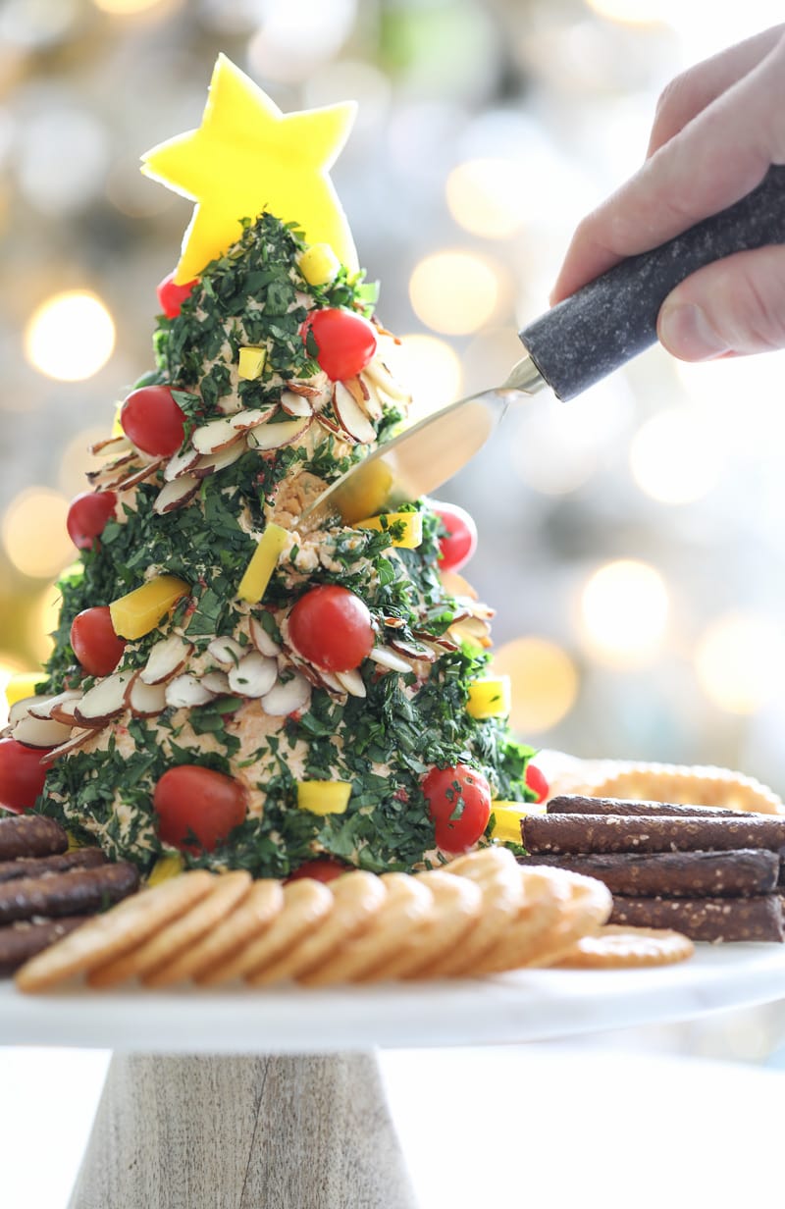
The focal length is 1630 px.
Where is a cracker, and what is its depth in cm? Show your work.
Pixel: (115, 932)
Opposite edges: (19, 985), (212, 874)
Span in pixels = √((212 − 19)² + (985 − 874)²) = 223 px
Actual span ≈ 4.5 cm
Distance = focal length × actual span / span in pixels = 1630 × 4.5 / 223 = 32.9 cm
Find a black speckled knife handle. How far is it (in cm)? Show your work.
Pixel: (644, 291)
Opposite edges: (537, 369), (784, 187)
Span in pixels = √((784 − 537)² + (369 − 187)²) = 307 px
Actual span ≈ 7.5 cm
Distance = focal length × actual span / span in pixels = 1630 × 7.5 / 307 = 39.8 cm
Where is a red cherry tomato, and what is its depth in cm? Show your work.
Pixel: (457, 806)
Opposite edges: (453, 765), (462, 851)
Span in pixels = √((462 − 453)² + (851 − 765)²) = 86 px
Actual span ≈ 2.1 cm
Distance = focal length × actual span / span in pixels = 1630 × 2.1 / 86 = 39.8 cm
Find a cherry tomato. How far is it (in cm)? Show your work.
Pixel: (197, 807)
Opposite edges: (155, 811), (247, 803)
Span in pixels = √((247 − 155)² + (811 − 803)²) = 92 px
Actual span ≈ 2.2 cm
Distance = focal length × actual span / span in pixels = 1630 × 2.2 / 92 = 39.0 cm
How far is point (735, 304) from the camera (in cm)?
38.7
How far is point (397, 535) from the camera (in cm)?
42.7
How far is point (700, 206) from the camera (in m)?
0.391
